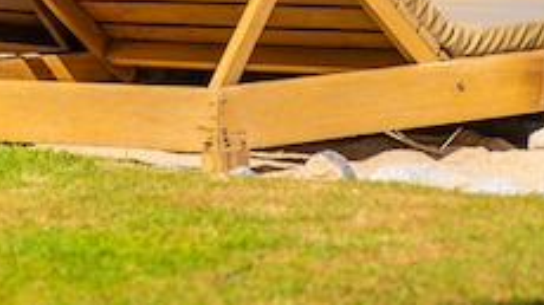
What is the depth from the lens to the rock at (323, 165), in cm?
1067.2
